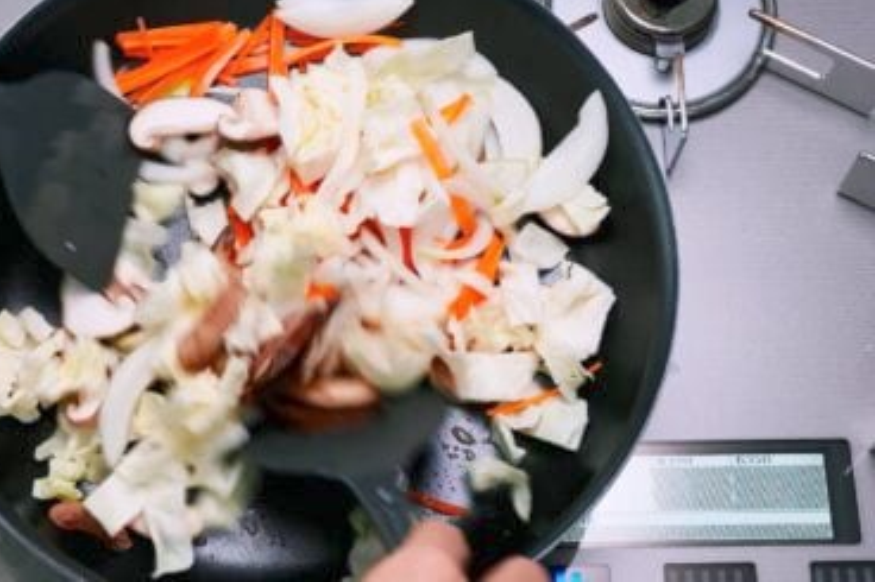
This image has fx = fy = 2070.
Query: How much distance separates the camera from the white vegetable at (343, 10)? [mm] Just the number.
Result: 813
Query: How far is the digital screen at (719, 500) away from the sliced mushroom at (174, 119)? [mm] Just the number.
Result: 256
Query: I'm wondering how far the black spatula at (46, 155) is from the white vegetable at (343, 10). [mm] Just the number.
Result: 139
